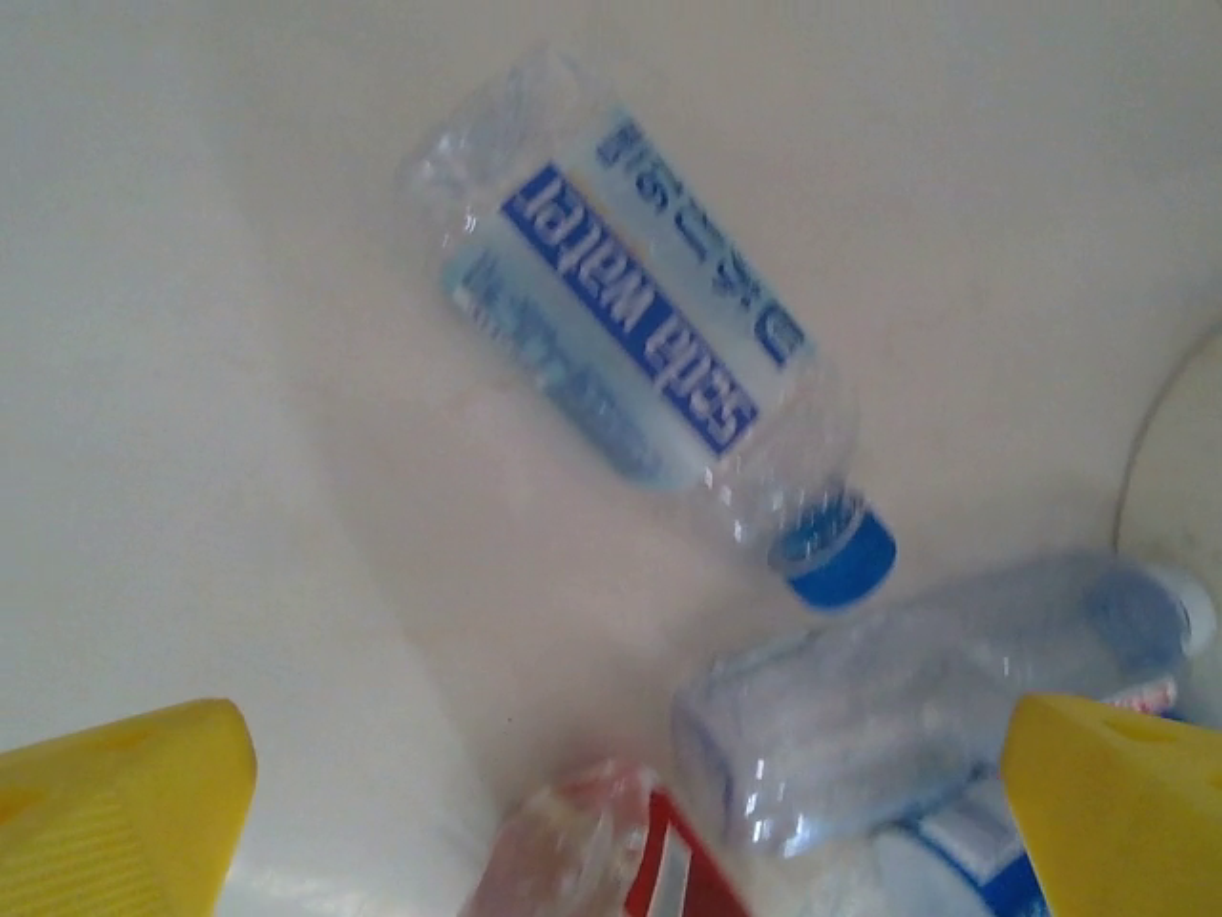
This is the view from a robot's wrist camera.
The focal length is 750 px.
### the blue-labelled bottle located at column 583, row 256 how wide
My estimate is 6.0 centimetres.

### Estimate the actual length of the blue-labelled bottle located at column 583, row 256.
Roughly 16.0 centimetres.

### Report the depth value at the blue-labelled bottle located at column 583, row 256.
Looks like 16.4 centimetres.

